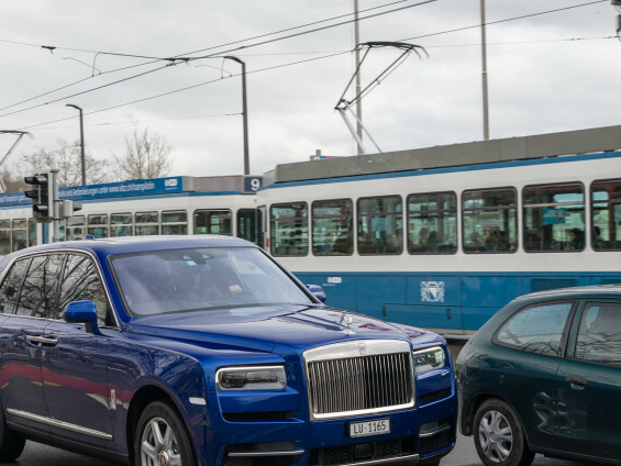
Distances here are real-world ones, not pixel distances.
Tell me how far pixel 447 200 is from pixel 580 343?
1182 centimetres

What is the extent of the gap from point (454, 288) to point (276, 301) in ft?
39.0

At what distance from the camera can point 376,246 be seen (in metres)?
21.8

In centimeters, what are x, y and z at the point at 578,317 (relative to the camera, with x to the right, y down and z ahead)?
(198, 63, 872)

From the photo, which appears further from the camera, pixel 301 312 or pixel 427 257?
pixel 427 257

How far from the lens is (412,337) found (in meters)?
7.87

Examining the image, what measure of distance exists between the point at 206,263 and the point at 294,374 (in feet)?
6.43

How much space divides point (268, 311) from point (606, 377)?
241cm

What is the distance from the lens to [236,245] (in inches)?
359

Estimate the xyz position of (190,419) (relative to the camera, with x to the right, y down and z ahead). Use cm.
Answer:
(-76, 118, 704)

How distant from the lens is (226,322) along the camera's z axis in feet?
25.5

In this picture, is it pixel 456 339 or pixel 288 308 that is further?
pixel 456 339

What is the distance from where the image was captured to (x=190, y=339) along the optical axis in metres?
7.42

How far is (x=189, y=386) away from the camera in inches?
277

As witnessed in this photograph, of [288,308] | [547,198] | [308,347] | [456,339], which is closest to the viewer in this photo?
[308,347]

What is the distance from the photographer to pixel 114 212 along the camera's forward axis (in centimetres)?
3209

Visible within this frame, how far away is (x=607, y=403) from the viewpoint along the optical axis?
8.17m

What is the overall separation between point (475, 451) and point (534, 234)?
9.35m

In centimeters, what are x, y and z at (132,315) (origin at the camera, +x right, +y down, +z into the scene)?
(-129, 60, 805)

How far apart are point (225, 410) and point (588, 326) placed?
309cm

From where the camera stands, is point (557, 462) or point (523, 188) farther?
point (523, 188)

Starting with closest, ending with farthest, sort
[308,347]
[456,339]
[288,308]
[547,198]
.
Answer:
[308,347]
[288,308]
[547,198]
[456,339]

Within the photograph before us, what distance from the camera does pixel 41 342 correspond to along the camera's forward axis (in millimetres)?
8729
